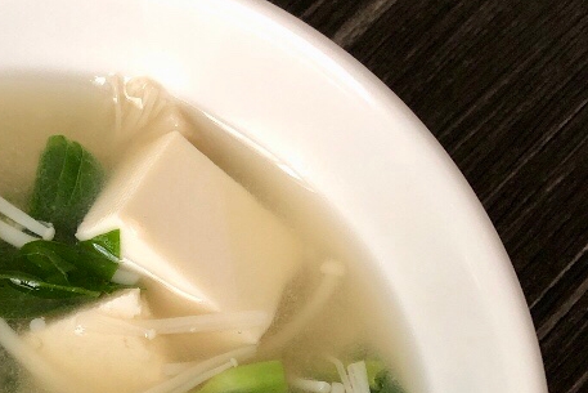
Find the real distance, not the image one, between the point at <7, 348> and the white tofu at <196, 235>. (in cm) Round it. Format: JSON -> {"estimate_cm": 3}
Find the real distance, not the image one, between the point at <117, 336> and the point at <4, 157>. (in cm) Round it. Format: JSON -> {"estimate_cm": 3}
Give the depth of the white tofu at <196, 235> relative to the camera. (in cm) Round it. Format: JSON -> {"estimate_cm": 21}
